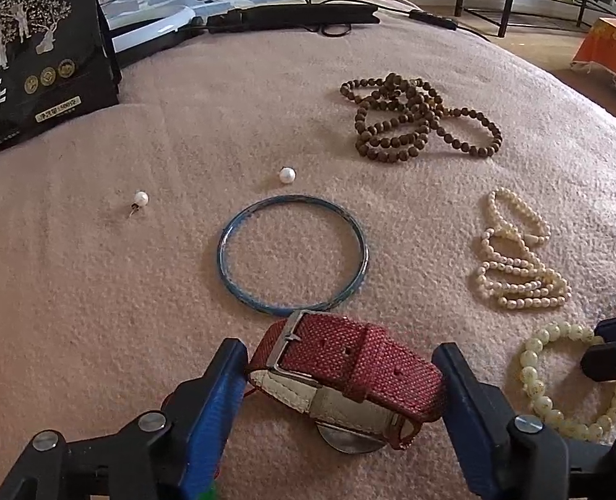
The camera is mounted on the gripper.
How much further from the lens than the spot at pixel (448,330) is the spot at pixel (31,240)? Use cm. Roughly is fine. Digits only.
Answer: 4
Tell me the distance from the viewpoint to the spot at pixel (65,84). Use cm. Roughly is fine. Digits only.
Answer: 26
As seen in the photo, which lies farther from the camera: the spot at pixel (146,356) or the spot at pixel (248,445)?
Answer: spot at pixel (146,356)
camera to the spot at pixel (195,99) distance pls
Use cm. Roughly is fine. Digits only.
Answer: 29
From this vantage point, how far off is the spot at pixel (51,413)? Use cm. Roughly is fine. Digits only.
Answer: 12
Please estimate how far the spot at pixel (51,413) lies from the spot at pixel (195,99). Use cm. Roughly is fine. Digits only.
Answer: 25
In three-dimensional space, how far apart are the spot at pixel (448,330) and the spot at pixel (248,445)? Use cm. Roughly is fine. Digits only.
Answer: 9
